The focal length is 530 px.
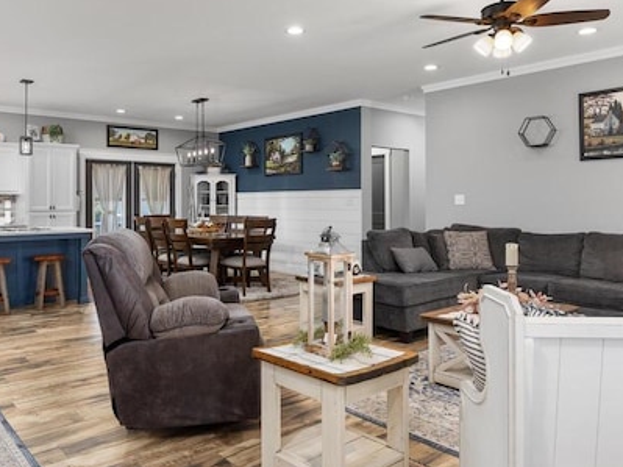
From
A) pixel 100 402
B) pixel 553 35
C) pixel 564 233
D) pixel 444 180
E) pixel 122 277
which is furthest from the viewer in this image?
pixel 444 180

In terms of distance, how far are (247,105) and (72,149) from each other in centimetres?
283

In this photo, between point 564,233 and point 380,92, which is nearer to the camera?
point 564,233

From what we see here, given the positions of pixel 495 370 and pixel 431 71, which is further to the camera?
pixel 431 71

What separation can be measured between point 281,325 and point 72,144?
512cm

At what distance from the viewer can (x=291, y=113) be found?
28.1ft

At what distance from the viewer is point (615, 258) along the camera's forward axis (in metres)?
5.15

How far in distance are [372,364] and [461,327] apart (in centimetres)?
42

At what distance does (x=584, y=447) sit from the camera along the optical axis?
5.62 ft

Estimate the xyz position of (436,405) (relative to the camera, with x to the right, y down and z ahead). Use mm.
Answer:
(748, 1043, 3395)

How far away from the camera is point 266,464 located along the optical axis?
2.37 metres

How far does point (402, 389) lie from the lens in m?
2.40

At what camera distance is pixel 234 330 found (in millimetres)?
2871

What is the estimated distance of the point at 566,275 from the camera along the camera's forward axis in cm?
542

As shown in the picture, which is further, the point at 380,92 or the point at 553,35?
the point at 380,92

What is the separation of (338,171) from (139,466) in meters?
5.99

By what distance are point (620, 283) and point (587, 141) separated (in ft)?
4.93

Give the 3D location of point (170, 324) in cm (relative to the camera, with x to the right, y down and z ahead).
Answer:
(-74, 47, 275)

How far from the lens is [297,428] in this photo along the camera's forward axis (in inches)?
116

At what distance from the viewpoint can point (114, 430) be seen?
285 centimetres

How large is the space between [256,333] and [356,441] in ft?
2.51

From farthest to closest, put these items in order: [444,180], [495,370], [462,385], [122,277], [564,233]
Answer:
[444,180]
[564,233]
[122,277]
[462,385]
[495,370]

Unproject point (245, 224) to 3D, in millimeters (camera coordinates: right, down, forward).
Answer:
(-874, -128, 6955)
